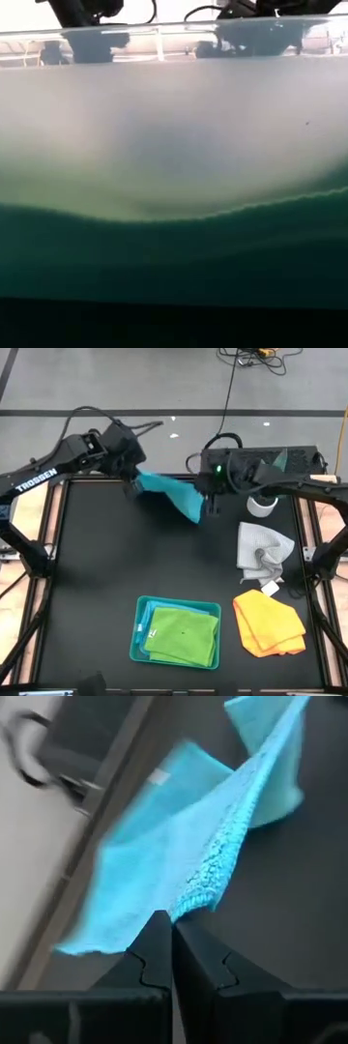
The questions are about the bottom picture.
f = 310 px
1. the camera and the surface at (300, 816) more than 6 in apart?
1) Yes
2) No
1) Yes
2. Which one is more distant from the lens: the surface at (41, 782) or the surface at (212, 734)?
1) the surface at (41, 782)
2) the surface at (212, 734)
1) the surface at (41, 782)
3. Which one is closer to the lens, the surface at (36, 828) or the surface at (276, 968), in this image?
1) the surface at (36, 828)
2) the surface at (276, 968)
2) the surface at (276, 968)
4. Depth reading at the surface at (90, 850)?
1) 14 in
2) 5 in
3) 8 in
1) 14 in
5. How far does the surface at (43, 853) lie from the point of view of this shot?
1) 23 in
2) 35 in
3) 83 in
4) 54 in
4) 54 in
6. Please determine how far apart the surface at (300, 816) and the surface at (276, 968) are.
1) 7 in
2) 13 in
1) 7 in
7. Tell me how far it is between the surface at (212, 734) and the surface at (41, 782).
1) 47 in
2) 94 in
1) 47 in
